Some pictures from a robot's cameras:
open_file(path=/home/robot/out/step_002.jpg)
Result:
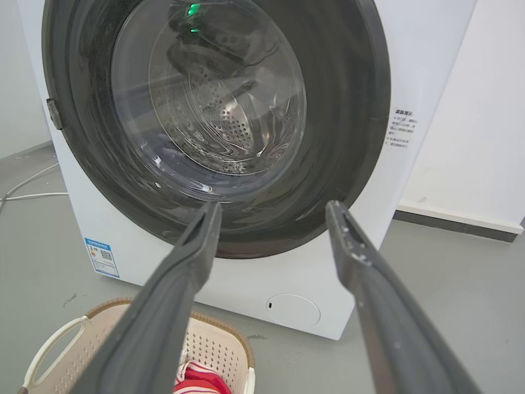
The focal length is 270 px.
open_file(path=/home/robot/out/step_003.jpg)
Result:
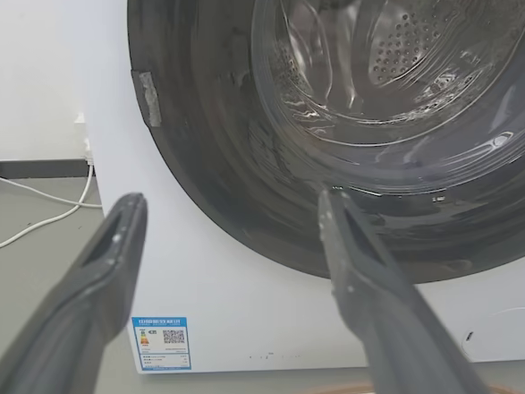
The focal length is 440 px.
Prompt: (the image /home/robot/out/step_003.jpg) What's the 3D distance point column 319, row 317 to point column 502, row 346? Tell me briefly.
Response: Straight line: 0.279 m.

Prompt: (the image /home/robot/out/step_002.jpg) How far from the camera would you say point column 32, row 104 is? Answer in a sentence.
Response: It's roughly 1.118 m from the lens.

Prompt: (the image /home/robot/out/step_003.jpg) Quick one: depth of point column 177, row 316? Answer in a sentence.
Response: It's roughly 0.553 m from the lens.

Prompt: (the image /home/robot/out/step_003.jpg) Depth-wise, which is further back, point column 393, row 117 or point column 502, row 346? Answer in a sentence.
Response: It would be point column 502, row 346.

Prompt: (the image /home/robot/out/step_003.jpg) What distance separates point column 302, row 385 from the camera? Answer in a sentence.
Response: Its depth is about 0.642 m.

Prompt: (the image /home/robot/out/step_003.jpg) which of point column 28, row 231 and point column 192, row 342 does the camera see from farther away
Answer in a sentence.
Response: Point column 28, row 231 is further.

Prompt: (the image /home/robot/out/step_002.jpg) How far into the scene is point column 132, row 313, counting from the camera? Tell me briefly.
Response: Roughly 0.068 m.

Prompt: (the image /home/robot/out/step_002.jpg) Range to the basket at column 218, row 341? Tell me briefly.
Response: Roughly 0.487 m.

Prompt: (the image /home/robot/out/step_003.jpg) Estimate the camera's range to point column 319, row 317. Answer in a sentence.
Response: Its depth is about 0.572 m.

